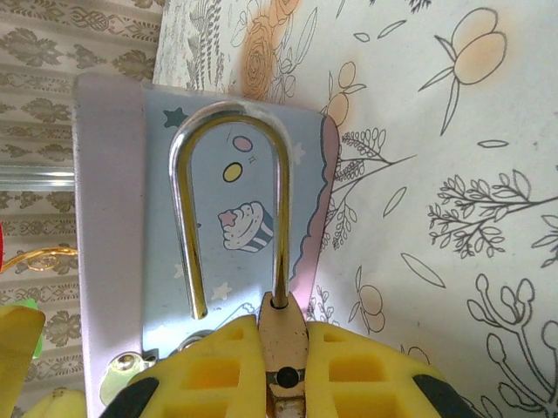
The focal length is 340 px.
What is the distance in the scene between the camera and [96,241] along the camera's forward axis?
0.277 feet

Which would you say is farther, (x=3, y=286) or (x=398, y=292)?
(x=3, y=286)

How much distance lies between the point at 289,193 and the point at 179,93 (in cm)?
3.9

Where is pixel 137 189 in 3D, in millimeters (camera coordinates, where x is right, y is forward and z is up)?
(-35, 83, 5)

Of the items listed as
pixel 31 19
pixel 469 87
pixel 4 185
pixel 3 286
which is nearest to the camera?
pixel 469 87

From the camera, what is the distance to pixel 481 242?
0.07 meters

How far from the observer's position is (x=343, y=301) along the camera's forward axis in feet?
0.36

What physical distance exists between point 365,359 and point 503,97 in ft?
0.19

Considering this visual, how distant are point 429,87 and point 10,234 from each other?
860 mm

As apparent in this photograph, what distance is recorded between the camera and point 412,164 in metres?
0.08

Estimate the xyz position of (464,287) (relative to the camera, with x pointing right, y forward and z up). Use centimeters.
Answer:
(3.9, 7.2, -1.7)

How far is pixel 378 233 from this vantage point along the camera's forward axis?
9.5 centimetres

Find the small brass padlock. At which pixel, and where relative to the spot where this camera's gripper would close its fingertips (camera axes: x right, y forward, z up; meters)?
(283, 330), offset (-0.001, -0.010, 0.006)

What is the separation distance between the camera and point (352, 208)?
0.346 feet

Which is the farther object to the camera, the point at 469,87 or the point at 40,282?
the point at 40,282

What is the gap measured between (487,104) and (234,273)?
78 mm

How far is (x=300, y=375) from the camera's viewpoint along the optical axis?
7.3cm

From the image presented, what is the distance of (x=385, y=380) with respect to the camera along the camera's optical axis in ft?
0.22
